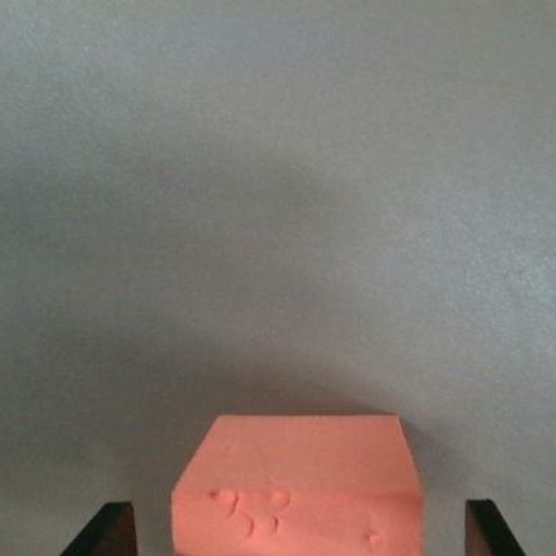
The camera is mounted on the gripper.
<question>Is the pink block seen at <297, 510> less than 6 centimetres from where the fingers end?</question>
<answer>Yes</answer>
